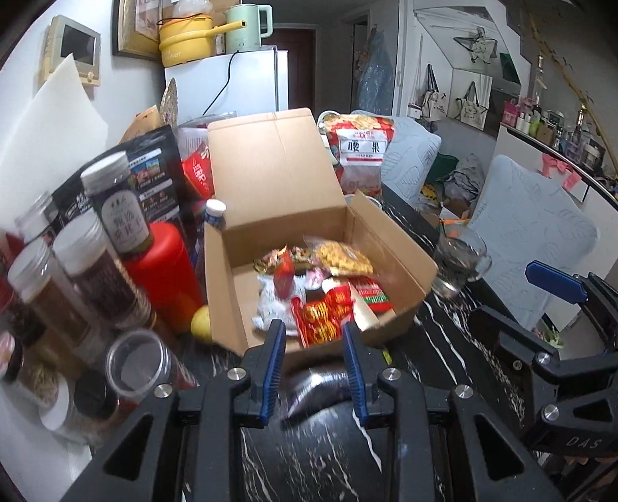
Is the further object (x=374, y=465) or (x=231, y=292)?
(x=231, y=292)

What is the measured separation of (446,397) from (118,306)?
278 mm

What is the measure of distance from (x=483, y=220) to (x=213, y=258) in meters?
0.796

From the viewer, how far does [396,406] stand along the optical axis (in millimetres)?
60

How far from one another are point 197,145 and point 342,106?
305.6 centimetres

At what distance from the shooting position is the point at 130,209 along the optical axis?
0.683 feet

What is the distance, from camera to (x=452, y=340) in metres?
0.324

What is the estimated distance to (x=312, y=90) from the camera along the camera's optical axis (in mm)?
3274

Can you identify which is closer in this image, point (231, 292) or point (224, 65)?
point (231, 292)

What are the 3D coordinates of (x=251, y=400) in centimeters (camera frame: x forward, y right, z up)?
(6.9, -1.9, -4.9)

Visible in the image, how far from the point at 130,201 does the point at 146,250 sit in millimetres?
64

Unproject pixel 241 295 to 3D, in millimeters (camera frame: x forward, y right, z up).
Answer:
(394, -114, -74)

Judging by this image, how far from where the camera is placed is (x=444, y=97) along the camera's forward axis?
168.3cm

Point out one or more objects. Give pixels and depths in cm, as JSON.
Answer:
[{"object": "red canister", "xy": [165, 273], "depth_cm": 26.5}, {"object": "dark foil packet", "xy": [318, 393], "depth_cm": 23.8}, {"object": "mixed snack packets", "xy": [320, 289], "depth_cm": 35.5}, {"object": "black marbled tabletop", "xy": [312, 465], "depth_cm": 20.0}]

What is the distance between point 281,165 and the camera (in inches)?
17.36

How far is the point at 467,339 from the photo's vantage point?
12.66 inches

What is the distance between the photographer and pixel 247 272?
434 mm

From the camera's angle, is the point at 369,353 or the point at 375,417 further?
the point at 369,353
